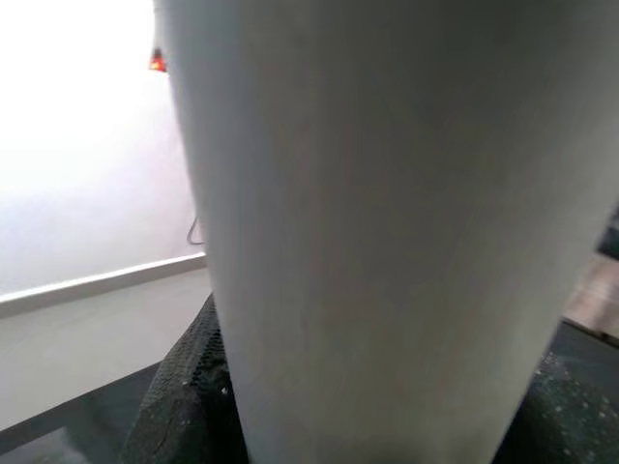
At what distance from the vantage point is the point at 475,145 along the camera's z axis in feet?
0.125

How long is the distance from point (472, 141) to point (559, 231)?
1.7 centimetres

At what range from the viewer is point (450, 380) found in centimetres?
5.4

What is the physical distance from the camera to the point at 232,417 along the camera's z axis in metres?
0.063

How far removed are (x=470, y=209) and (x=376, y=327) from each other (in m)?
0.018

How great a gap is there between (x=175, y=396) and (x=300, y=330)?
0.025 metres

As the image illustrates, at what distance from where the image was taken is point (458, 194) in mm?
40

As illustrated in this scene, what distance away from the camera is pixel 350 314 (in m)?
0.048

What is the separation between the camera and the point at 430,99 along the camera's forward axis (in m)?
0.036

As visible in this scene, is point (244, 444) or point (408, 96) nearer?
point (408, 96)

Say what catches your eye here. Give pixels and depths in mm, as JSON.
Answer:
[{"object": "leg", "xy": [368, 233], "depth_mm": 42}]

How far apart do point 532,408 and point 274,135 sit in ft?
0.189

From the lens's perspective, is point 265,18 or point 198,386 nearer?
point 265,18

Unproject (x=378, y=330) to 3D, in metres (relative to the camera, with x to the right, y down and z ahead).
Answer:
(0.009, 0.012, 0.049)

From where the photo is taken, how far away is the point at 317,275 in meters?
0.046

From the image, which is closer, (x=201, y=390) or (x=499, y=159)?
(x=499, y=159)

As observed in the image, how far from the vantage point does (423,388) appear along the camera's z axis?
0.054 meters

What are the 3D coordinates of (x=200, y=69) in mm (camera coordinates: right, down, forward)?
(-11, -17, 41)
